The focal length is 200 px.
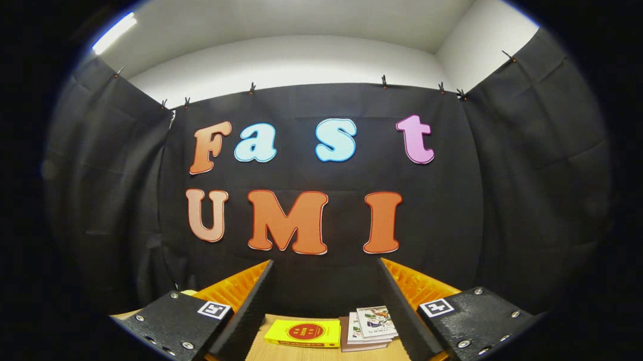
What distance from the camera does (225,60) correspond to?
1.638 metres

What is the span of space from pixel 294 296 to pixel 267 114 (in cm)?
104.3

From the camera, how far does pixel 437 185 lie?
78.1 cm

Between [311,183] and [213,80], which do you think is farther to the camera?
[213,80]

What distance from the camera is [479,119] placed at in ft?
2.465

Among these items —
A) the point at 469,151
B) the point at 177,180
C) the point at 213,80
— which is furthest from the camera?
the point at 213,80

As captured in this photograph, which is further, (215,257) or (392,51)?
(392,51)

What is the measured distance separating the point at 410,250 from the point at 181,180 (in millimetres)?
1317

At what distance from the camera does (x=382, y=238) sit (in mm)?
763

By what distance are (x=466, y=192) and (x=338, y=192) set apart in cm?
62.3

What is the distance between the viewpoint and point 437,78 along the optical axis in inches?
66.52

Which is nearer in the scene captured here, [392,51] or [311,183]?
[311,183]

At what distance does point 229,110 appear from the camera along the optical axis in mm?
1028

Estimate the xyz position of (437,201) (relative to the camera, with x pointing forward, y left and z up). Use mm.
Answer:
(765, -519, -108)

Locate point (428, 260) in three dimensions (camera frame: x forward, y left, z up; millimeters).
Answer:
(711, -472, -407)

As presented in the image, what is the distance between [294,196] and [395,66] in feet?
6.473

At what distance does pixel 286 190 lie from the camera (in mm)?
853

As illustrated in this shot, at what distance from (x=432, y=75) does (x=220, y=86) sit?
2313 millimetres

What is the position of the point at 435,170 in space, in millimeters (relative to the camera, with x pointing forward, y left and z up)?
(798, -524, 53)

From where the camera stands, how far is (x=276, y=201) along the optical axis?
0.845 m

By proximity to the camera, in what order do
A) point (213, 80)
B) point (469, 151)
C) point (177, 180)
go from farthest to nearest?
point (213, 80) > point (177, 180) > point (469, 151)

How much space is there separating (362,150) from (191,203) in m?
0.964

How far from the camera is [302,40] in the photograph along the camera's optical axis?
172.5 centimetres
